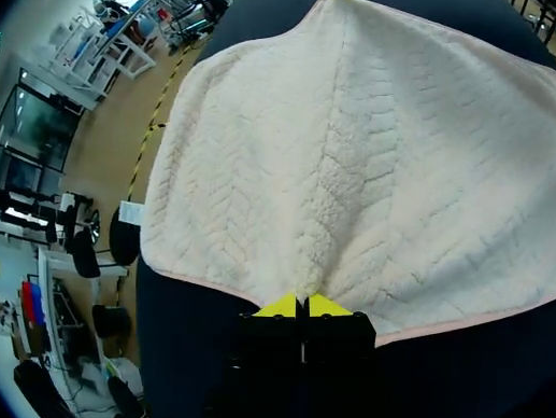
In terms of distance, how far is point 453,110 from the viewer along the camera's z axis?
0.446 ft

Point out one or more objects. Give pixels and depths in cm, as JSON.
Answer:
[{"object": "towel", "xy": [367, 164], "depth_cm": 14.4}]

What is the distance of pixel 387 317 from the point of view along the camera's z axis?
123mm

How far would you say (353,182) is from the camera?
0.141m

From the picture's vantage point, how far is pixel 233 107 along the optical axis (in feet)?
0.800

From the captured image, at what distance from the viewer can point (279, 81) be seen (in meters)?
0.207

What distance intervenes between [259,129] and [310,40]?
129 millimetres

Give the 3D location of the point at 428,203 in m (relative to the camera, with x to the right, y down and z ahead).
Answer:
(0.100, -0.004, 0.129)

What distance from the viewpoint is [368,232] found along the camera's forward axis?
0.136 meters

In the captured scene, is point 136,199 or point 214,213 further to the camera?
point 136,199

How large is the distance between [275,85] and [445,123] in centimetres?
16.4

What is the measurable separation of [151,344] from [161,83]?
2.277 m

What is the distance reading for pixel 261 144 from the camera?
0.636 ft

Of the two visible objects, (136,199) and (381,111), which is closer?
(381,111)

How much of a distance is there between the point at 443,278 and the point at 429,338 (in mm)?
68

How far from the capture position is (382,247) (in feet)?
0.430

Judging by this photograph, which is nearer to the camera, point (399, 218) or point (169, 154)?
point (399, 218)

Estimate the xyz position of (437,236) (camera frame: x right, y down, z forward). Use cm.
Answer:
(10.2, 1.9, 12.1)
